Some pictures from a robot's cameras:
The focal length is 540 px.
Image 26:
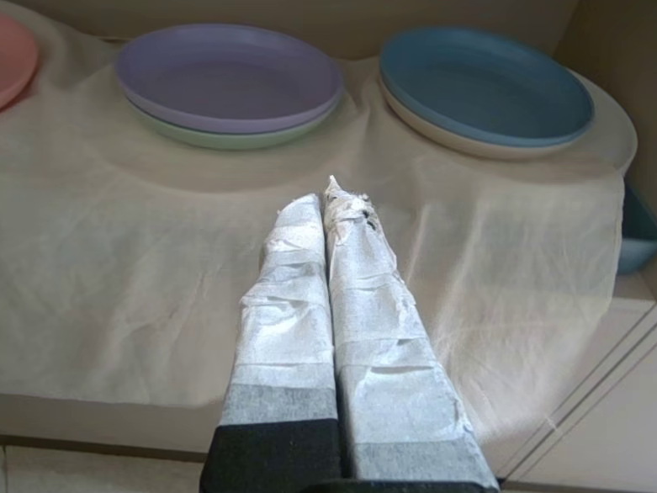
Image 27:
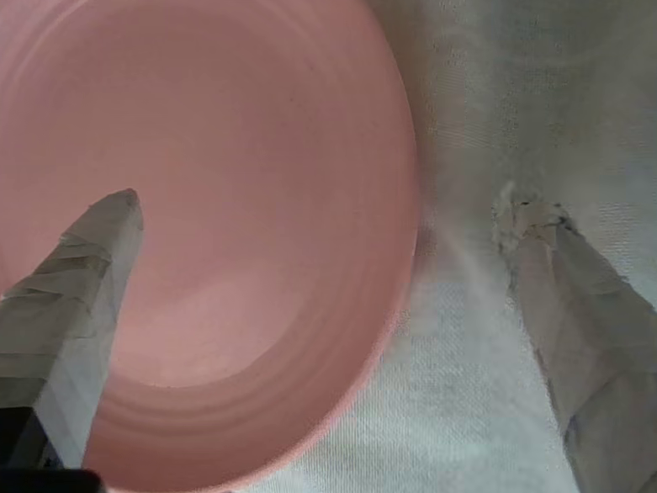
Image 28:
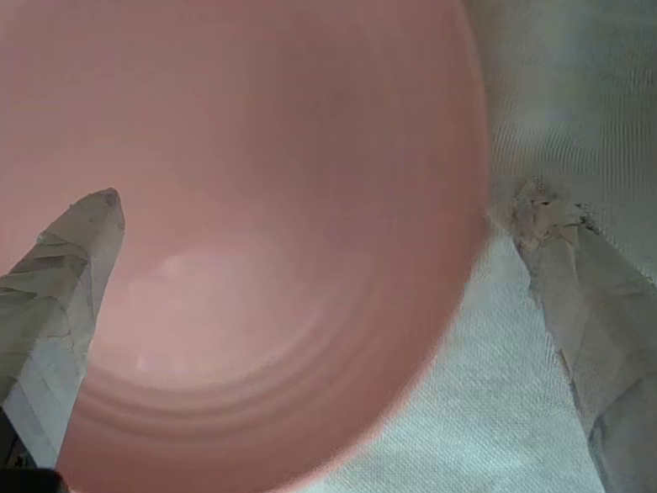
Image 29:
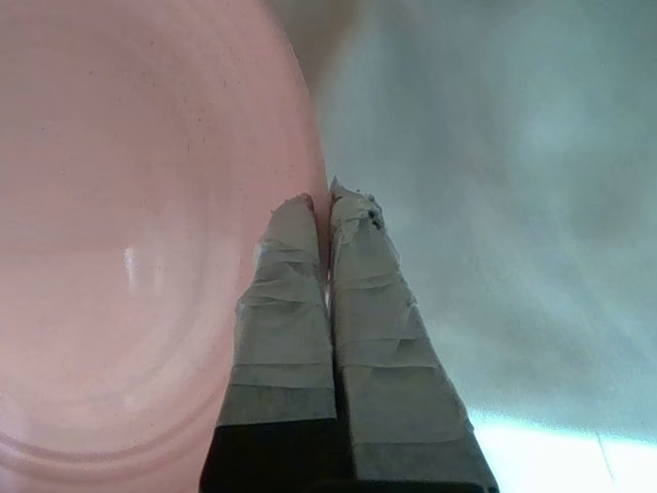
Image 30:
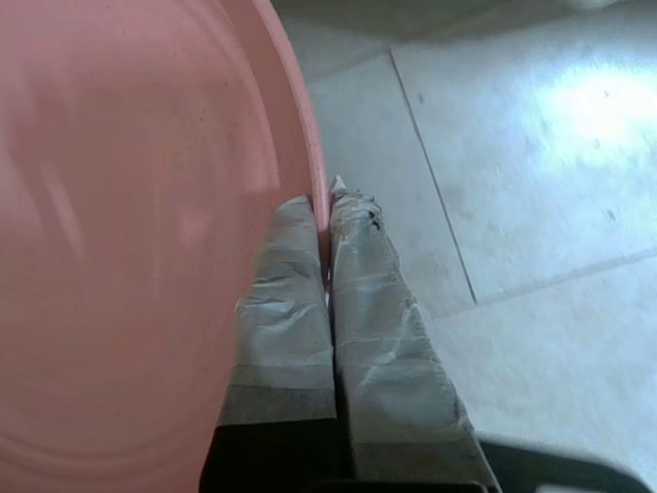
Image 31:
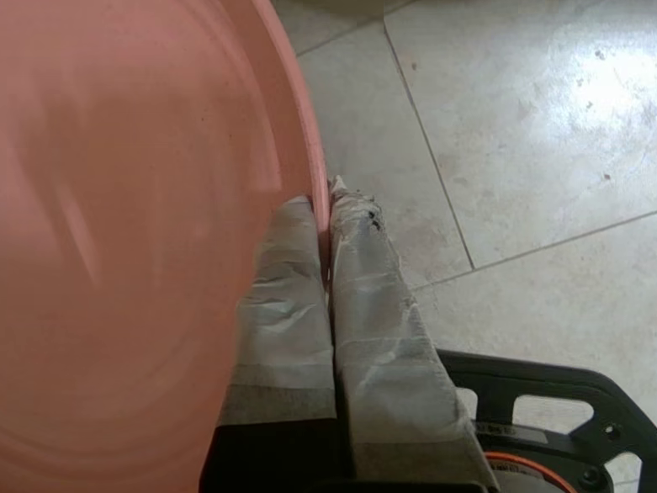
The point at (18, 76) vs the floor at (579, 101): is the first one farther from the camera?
nope
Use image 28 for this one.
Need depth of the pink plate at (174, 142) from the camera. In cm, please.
I'd estimate 15.1 cm.
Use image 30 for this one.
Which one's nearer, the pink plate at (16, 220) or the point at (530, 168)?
The pink plate at (16, 220), by the look of it.
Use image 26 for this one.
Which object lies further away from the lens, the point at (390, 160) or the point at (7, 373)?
Probably the point at (7, 373).
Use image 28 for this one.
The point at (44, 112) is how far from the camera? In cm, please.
16.3 cm, roughly.
